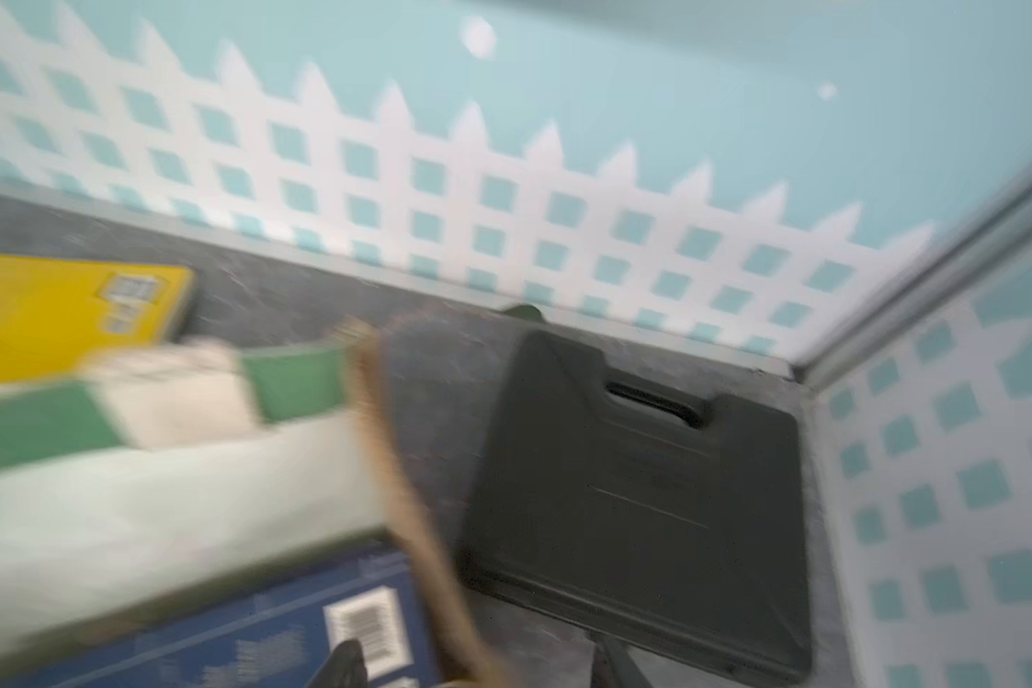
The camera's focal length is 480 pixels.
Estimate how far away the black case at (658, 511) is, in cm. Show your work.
Real size ≈ 23.0 cm
Edge pixels: (484, 452), (806, 562)
Apparent size = √((806 - 484)² + (562 - 452)²) = 340 px
Depth = focal length · real size / apparent size = 480 · 23.0 / 340 = 32.5 cm
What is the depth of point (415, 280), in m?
0.50
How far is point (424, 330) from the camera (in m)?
0.45
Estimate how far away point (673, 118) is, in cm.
34.3
